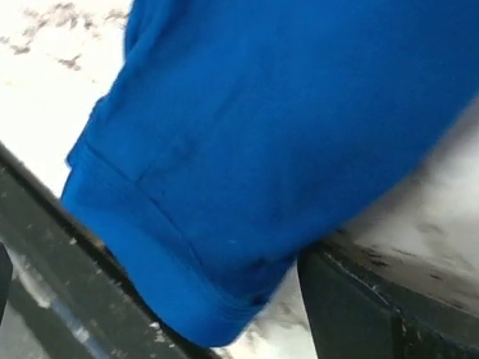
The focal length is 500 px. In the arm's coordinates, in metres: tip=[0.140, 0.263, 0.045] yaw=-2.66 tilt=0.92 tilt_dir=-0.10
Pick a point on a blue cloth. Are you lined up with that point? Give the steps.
Blue cloth: pixel (320, 19)
Where the gripper would land, going straight down: (174, 242)
Offset right in the image ≈ 0.039 m
Offset up in the image ≈ 0.068 m
Image right, in the arm's axes = (cos(yaw), sin(yaw)) = (cos(-2.66), sin(-2.66)) = (-0.886, -0.463)
Image up, in the arm's axes = (-sin(yaw), cos(yaw)) = (0.463, -0.886)
Move = offset right × image right + offset up × image up = 0.039 × (-0.886, -0.463) + 0.068 × (0.463, -0.886) = (-0.003, -0.078) m
Goal = tip + move = (0.140, 0.263) + (-0.003, -0.078) = (0.137, 0.185) m
Distance to move = √((-0.003)² + (-0.078)²) = 0.078 m
Lined up (within 0.02 m)? 0.078 ≥ 0.02, so no
